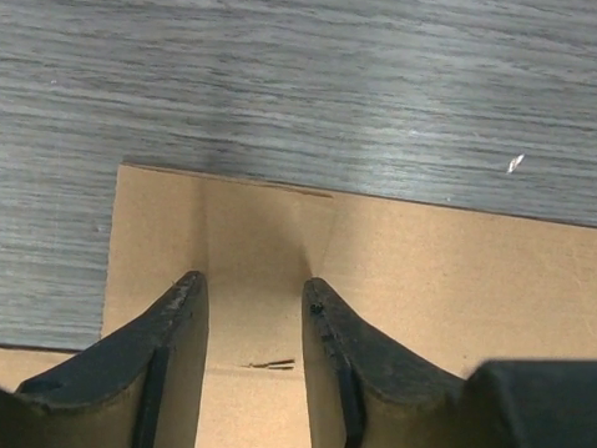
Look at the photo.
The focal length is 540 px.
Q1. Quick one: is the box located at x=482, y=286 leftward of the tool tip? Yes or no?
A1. No.

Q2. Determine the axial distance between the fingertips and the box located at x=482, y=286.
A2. 0.008 metres.

